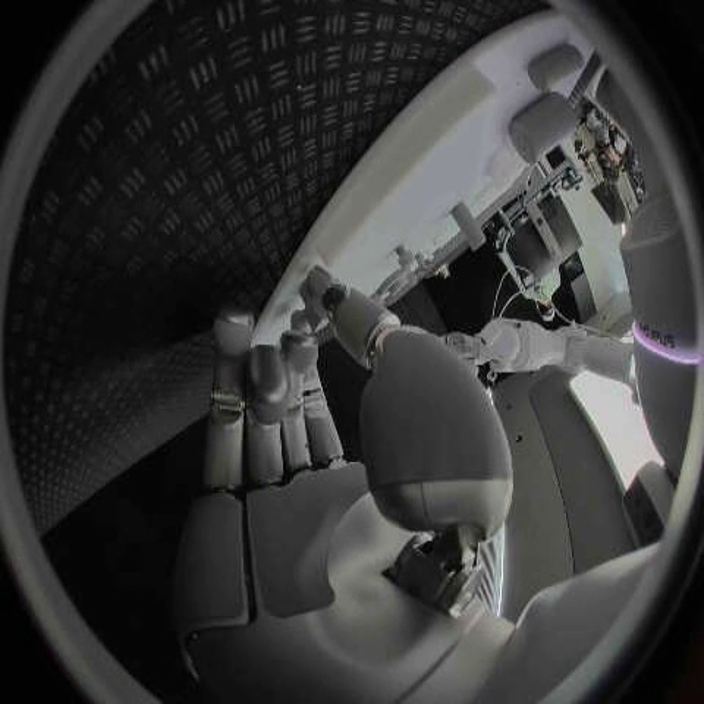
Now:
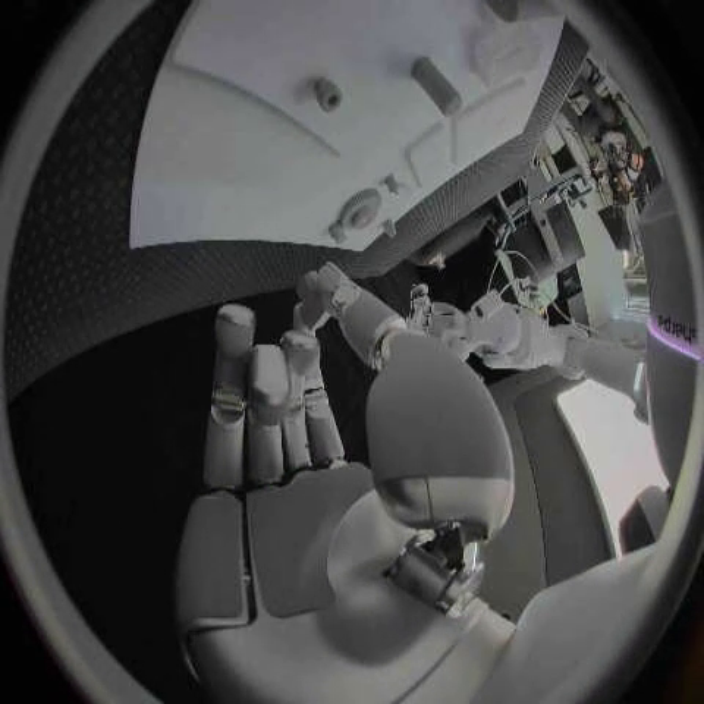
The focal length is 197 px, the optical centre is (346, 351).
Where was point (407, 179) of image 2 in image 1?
[427, 250]
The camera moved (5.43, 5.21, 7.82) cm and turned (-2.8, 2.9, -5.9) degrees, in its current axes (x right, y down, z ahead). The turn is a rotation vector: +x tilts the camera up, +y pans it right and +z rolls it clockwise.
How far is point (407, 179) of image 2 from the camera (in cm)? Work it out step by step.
Match in image 1: (427, 250)
Lens distortion: too large to triangulate
Depth ≈ 23.0 cm
